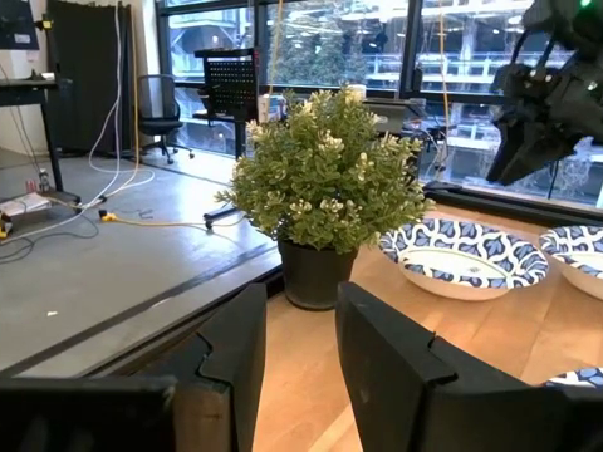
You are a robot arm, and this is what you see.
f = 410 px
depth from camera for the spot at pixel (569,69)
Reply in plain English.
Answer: I'd say 1.6 feet.
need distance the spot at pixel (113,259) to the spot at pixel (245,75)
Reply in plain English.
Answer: Approximately 4.2 feet.
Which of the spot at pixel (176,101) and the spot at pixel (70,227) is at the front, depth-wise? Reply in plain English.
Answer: The spot at pixel (70,227), by the look of it.
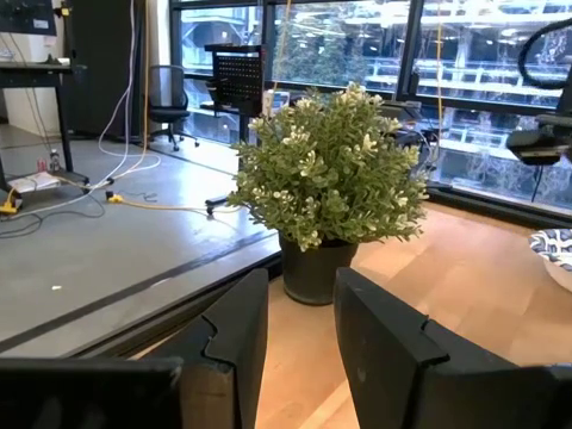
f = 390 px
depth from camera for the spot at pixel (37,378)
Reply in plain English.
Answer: I'd say 0.1 feet.
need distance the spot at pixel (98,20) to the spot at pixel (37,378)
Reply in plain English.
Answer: Approximately 14.3 feet.
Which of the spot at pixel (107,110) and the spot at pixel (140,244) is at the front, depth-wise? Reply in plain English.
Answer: The spot at pixel (140,244), by the look of it.
